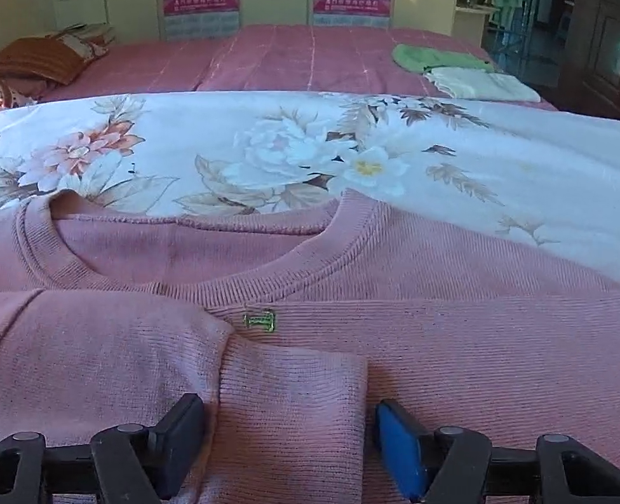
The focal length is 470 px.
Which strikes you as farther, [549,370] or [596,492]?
[549,370]

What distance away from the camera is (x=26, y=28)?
1.784 meters

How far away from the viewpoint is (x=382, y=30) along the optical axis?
5.877 ft

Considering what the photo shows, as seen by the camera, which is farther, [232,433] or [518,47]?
[518,47]

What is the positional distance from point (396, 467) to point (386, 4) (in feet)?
8.232

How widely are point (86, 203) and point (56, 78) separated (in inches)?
58.65

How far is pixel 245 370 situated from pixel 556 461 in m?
0.112

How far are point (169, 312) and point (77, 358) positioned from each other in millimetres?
41

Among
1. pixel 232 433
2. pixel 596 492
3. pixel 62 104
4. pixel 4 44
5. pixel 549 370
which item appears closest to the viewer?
pixel 596 492

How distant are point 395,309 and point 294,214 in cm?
8.5

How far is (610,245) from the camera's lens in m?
0.246

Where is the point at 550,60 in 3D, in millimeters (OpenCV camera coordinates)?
(2148, -1751, 3633)

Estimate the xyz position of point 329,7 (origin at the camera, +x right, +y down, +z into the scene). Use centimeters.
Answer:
(10.7, -124.7, 220.1)

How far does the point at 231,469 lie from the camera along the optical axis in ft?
0.432

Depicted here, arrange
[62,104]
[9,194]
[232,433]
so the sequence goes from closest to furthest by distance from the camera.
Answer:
[232,433]
[9,194]
[62,104]

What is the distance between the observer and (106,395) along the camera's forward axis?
0.494ft

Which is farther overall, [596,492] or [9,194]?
[9,194]

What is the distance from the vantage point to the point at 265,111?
36.7 cm

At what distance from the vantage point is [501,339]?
0.185 meters

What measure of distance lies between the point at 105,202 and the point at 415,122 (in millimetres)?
234

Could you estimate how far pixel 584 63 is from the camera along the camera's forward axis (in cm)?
272.1

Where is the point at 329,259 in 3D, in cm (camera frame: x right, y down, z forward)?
(0.9, 0.4, 22.3)

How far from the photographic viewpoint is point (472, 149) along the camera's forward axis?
32.9 centimetres
